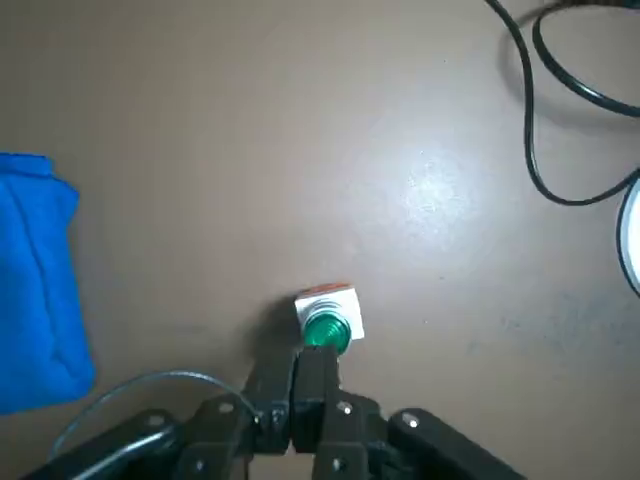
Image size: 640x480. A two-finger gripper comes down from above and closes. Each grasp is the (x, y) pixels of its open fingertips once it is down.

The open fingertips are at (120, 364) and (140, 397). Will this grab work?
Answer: Yes

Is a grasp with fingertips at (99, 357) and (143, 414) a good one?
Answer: Yes

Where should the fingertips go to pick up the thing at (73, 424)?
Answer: [[98, 378], [119, 408]]

